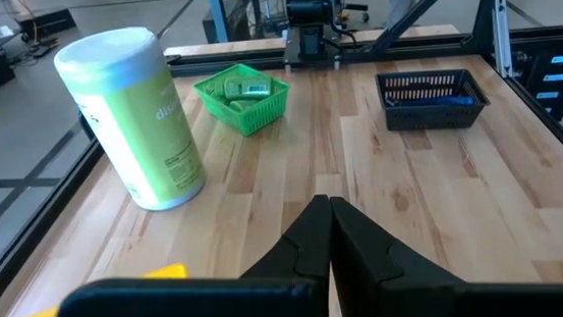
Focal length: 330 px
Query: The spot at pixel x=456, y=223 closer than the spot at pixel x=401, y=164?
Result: yes
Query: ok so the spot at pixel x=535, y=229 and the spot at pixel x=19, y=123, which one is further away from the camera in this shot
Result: the spot at pixel x=19, y=123
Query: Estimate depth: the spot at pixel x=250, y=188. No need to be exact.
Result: 0.48 m
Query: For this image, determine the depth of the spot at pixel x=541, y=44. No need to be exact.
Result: 0.67 m
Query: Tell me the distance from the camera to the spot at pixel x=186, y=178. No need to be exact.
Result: 0.45 m
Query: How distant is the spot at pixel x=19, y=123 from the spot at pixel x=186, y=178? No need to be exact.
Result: 2.84 m
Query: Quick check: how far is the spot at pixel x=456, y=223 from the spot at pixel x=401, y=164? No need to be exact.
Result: 0.12 m
